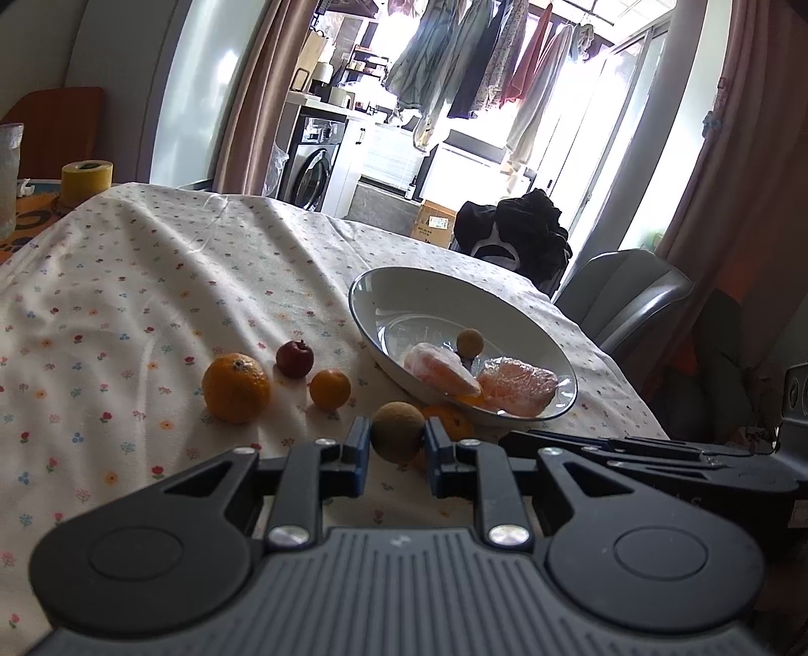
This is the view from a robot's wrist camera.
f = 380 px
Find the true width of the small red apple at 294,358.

Approx. 2.5 cm.

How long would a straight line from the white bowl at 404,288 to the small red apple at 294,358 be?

Approx. 15.4 cm.

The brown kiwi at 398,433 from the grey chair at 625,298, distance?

Approx. 109.8 cm.

